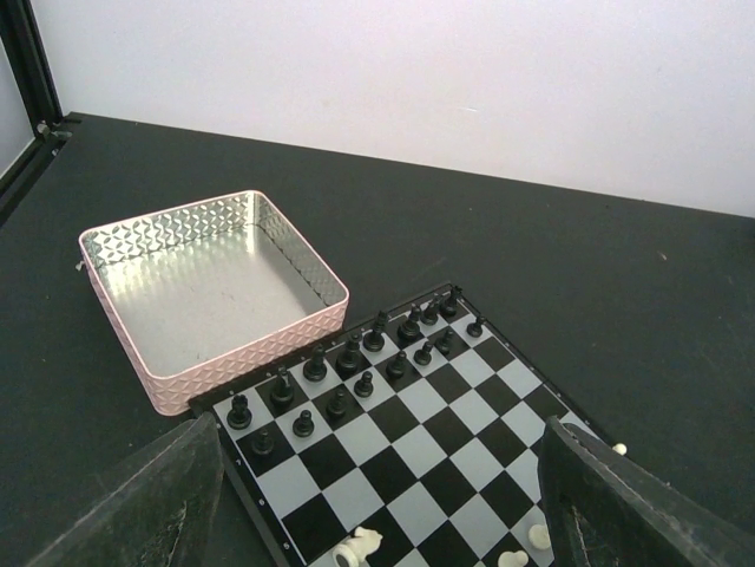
sideways and up-down end effector shift to the board near (426, 463):
Right: 32 mm / down: 195 mm
TCP aim correction toward the cream-white pawn near (358, 548):
Left: 15 mm / down: 197 mm
the board near (426, 463) depth estimate:
343 mm
the cream-white pawn near (358, 548) depth along approach from fingertips:
114 mm
